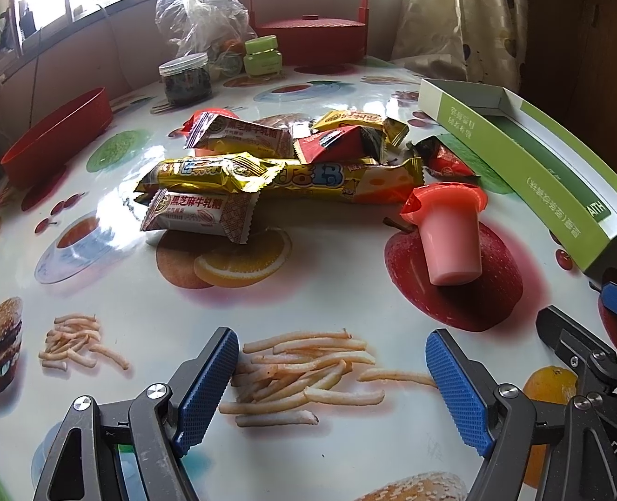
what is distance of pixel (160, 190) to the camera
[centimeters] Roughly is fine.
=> 17 cm
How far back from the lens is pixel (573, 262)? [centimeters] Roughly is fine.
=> 14 cm
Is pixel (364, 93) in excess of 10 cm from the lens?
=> yes
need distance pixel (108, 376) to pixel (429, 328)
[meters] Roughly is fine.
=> 0.16 m
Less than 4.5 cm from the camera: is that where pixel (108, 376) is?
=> no
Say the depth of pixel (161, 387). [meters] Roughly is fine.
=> 0.07 m
